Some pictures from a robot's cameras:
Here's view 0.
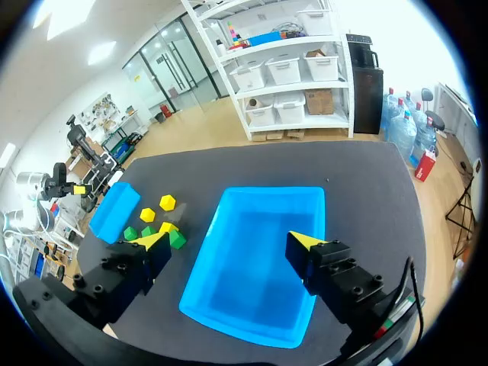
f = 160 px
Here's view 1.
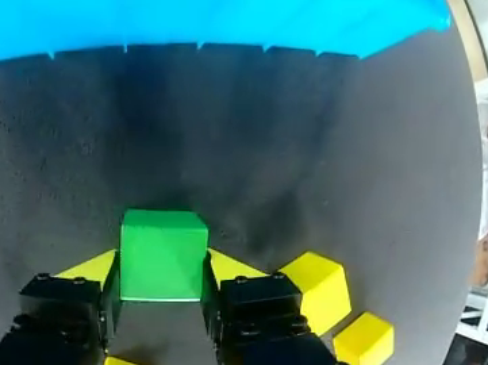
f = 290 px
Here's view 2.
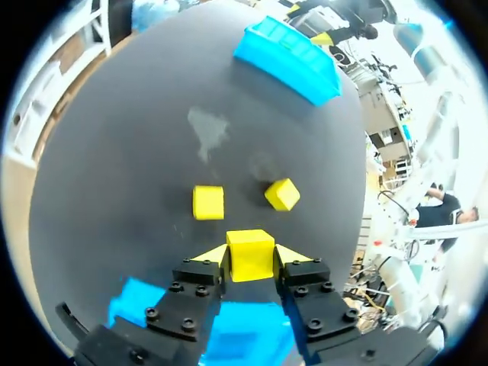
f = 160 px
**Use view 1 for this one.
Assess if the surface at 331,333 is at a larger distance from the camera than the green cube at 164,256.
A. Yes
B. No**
A. Yes

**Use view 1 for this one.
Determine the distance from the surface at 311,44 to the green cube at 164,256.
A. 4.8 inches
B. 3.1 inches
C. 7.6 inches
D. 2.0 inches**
A. 4.8 inches

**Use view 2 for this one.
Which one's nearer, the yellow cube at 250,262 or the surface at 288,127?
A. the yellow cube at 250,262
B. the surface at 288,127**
A. the yellow cube at 250,262

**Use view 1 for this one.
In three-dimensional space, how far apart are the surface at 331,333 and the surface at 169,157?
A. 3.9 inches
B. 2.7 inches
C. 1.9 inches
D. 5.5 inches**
D. 5.5 inches

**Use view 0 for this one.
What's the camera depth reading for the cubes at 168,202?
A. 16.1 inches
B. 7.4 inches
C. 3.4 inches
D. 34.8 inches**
A. 16.1 inches

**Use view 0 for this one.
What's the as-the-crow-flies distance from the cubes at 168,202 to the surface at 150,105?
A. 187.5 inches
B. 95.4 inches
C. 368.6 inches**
A. 187.5 inches

